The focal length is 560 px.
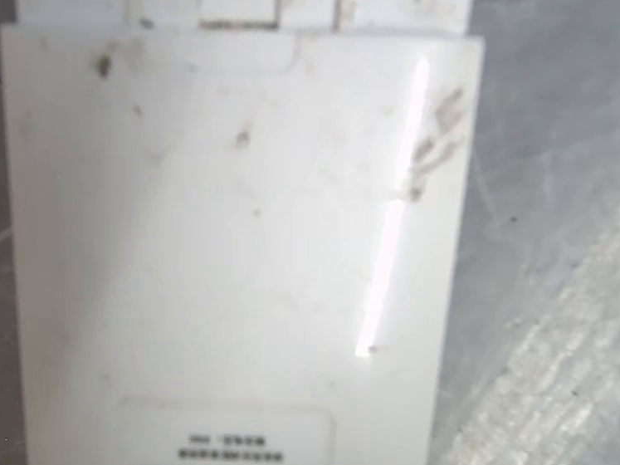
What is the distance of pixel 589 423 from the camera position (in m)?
0.122

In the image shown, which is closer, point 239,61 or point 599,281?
point 239,61

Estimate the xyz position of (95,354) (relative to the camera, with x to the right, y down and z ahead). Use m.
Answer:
(-0.027, 0.014, 0.066)

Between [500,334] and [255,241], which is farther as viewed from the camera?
[500,334]

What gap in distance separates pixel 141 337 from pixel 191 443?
0.015 meters

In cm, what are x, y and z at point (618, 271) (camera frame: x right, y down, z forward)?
(5.8, 0.8, 11.9)

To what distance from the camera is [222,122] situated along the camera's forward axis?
66 millimetres

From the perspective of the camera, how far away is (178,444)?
68 mm

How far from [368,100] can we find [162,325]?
0.035 metres

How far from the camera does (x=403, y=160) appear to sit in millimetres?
69

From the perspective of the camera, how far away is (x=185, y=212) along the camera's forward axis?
66 millimetres

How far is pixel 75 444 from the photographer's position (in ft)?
0.218

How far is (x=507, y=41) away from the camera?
115 mm

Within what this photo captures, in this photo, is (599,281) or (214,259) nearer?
(214,259)

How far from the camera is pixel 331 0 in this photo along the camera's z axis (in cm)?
6.7

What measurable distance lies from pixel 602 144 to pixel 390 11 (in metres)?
0.067

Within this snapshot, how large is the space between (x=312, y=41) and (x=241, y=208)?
0.019m

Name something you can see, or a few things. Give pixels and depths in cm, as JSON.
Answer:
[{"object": "white remote control", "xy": [234, 297], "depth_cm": 6.7}]
